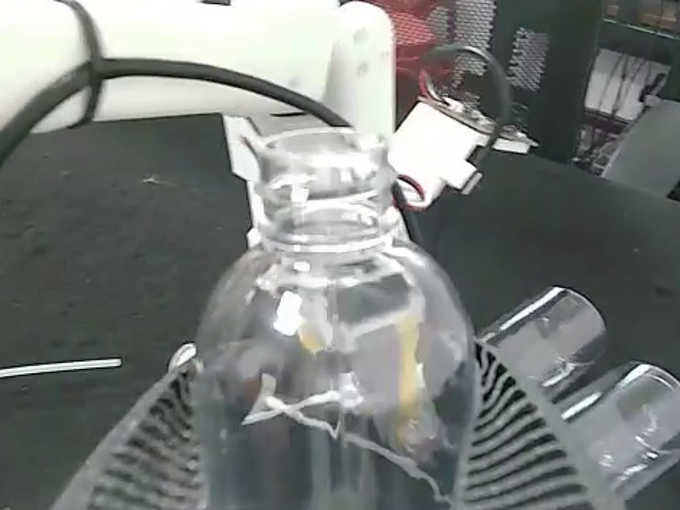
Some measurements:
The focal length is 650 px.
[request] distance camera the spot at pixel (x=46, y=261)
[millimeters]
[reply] 352 mm
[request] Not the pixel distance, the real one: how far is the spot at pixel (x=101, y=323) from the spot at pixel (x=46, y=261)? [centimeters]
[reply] 6.0 cm
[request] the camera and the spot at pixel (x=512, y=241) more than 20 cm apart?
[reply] yes
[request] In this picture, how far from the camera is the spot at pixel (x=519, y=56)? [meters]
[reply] 0.474 m
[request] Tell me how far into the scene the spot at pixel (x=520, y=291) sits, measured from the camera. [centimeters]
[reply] 33.5 cm
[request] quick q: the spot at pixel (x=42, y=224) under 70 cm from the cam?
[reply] yes
